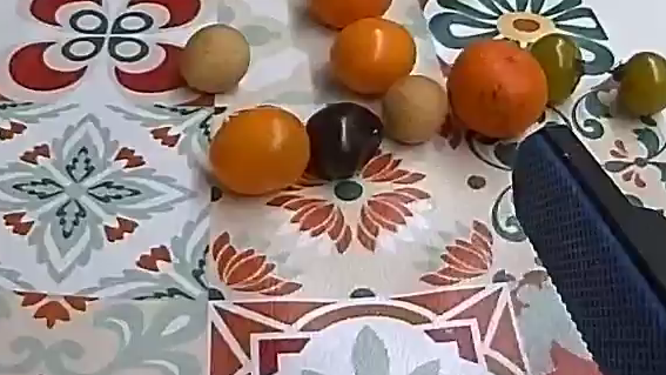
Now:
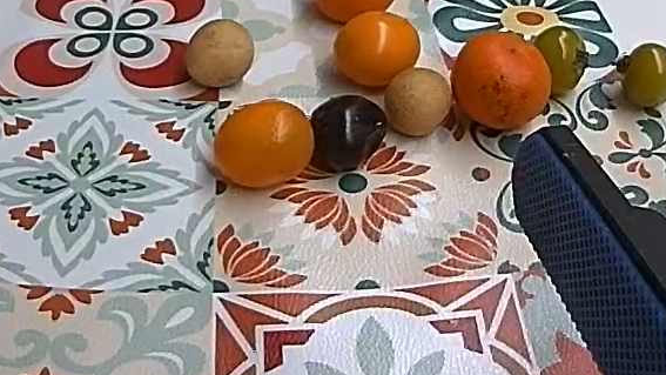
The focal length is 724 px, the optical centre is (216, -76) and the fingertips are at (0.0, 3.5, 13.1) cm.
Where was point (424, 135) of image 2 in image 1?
[420, 143]
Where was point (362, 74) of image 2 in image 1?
[358, 81]
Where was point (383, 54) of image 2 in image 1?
[379, 61]
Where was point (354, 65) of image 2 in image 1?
[350, 71]
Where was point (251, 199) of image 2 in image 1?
[247, 206]
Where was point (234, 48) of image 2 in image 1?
[230, 53]
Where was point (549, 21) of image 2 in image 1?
[545, 28]
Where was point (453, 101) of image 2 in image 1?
[450, 109]
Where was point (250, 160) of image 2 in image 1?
[246, 166]
